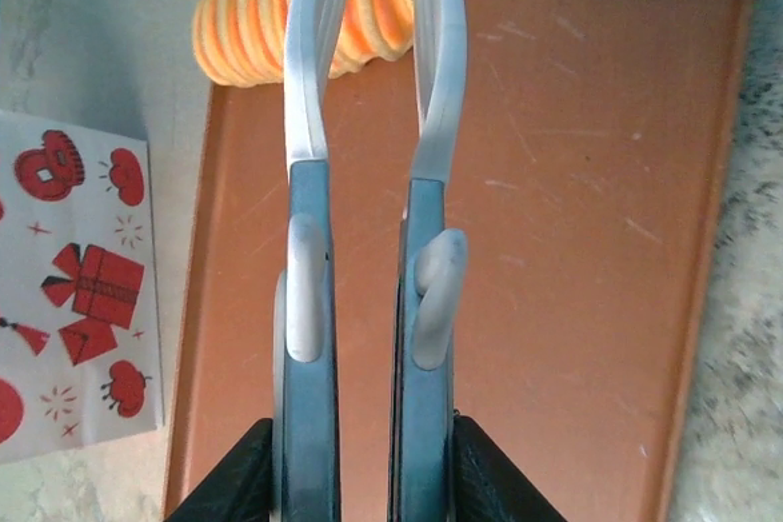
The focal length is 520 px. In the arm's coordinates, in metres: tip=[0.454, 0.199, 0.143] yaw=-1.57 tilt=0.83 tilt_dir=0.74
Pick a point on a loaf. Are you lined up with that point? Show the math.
Loaf: pixel (238, 31)
Spot straight below the gripper: (364, 443)
Offset right in the image ≈ -0.142 m
Offset up in the image ≈ 0.167 m
Image right, in the arm's axes = (cos(yaw), sin(yaw)) = (cos(-1.57), sin(-1.57)) = (0.001, -1.000)
Image up, in the arm's axes = (-sin(yaw), cos(yaw)) = (1.000, 0.001)
Move = offset right * image right + offset up * image up = -0.142 * (0.001, -1.000) + 0.167 * (1.000, 0.001) = (0.167, 0.142) m
Target = tip + move = (0.454, 0.199) + (0.167, 0.142) = (0.621, 0.341) m
Length of the move = sqrt(0.167^2 + 0.142^2) = 0.219 m
Lined up (within 0.02 m)? 0.219 >= 0.02, so no
